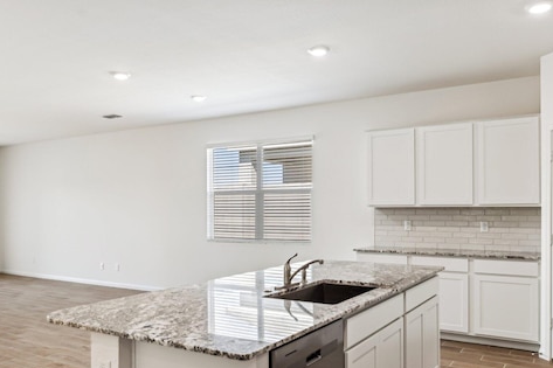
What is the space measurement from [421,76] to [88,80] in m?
3.48

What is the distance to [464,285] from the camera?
467 cm

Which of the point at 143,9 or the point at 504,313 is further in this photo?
the point at 504,313

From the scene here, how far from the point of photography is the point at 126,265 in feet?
25.8

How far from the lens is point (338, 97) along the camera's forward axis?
5.81 meters

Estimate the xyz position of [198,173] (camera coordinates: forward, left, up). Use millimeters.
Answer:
(7190, 1221, 161)

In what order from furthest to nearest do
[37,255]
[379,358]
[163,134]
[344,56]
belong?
1. [37,255]
2. [163,134]
3. [344,56]
4. [379,358]

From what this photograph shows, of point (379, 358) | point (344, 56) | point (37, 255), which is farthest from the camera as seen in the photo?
point (37, 255)

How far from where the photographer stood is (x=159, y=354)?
177 cm

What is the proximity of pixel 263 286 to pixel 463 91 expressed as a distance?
3.76m

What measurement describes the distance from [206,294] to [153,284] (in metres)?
5.43

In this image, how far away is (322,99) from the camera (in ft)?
19.5

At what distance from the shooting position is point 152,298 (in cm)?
235

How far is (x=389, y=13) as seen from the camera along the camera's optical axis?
3359 millimetres

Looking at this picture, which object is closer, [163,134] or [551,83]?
[551,83]

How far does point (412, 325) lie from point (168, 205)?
5202mm

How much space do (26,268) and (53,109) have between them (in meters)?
4.66

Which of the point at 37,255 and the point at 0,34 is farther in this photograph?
the point at 37,255

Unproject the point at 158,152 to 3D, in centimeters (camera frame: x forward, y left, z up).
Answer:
(762, 195, 52)

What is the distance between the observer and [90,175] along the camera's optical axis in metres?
8.39

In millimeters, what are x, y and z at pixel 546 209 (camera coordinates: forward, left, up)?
(4339, -2457, -239)

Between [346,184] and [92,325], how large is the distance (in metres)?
4.49

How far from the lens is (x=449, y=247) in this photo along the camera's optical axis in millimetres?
5269
